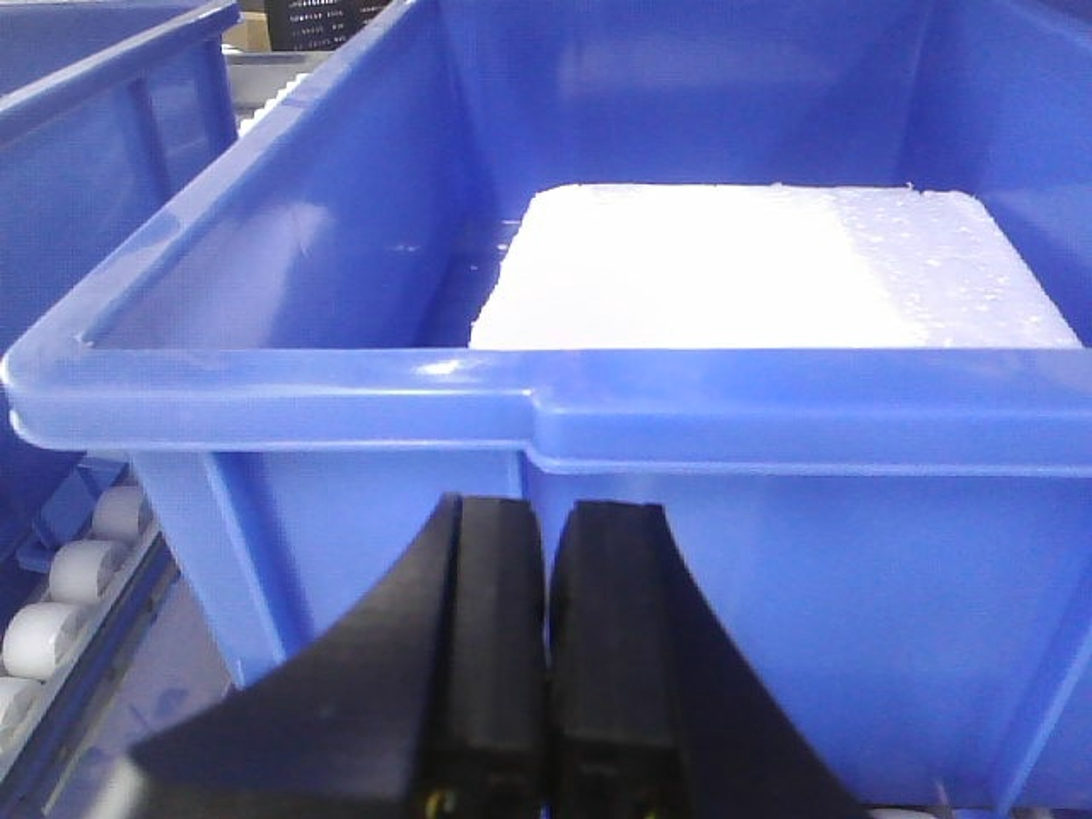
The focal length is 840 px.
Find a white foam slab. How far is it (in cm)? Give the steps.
Pixel: (768, 265)
Opposite edges: (500, 268), (1025, 265)
Apparent size = sqrt((1025 - 500)^2 + (268 - 265)^2) = 525 px
Physical size ≈ 24.3 cm
Depth = focal length * physical size / apparent size = 840 * 24.3 / 525 = 38.9 cm
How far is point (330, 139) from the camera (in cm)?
33.1
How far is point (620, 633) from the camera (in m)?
0.088
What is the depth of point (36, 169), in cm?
36.5
